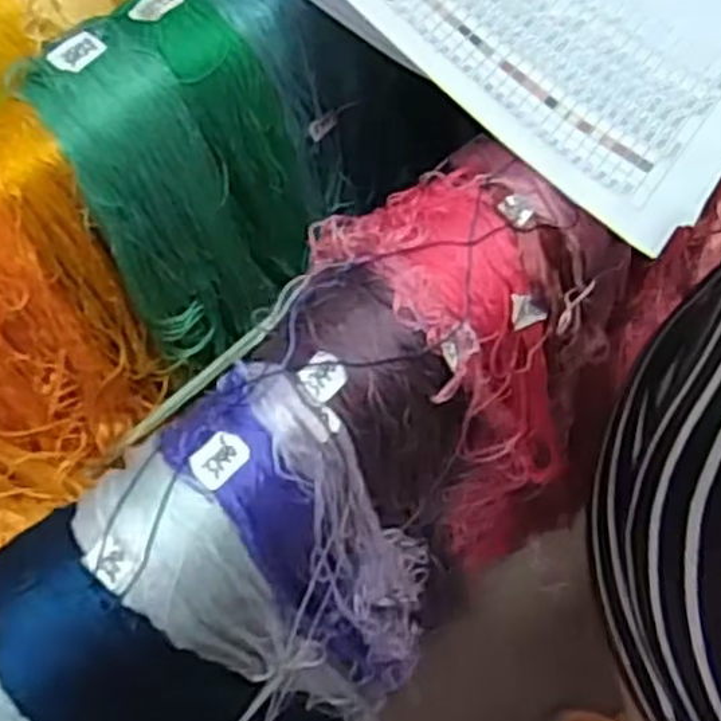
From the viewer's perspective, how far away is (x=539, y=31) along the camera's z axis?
1.646ft

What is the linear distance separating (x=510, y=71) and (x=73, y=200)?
9.74 inches

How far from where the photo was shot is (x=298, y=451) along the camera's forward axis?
45.3 cm

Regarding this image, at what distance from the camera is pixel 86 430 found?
1.960ft

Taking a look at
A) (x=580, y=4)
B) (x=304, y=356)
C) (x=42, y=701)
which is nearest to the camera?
(x=42, y=701)

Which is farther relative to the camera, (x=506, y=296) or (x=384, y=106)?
(x=384, y=106)

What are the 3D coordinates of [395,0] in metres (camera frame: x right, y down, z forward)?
(0.019, -0.195, 0.476)

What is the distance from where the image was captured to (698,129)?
19.20 inches

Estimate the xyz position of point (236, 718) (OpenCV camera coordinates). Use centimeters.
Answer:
(-7.6, 22.1, 59.1)

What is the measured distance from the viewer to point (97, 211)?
49.0 cm

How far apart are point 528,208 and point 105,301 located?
258 mm

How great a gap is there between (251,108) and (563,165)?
180mm

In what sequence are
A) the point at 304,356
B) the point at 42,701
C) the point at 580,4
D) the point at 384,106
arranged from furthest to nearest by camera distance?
the point at 384,106 → the point at 580,4 → the point at 304,356 → the point at 42,701

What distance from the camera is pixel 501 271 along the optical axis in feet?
1.55

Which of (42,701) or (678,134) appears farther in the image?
(678,134)

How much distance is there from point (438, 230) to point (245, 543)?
184 mm

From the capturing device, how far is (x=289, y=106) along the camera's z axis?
1.771 ft

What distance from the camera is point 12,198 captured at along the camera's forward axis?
460 mm

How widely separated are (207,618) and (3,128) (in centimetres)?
26.8

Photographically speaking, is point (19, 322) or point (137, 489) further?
point (19, 322)

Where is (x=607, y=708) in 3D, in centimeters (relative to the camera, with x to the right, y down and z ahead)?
(35.4, 49.3, 133.2)

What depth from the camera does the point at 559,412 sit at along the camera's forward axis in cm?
73.8

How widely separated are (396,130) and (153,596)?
32.8 cm
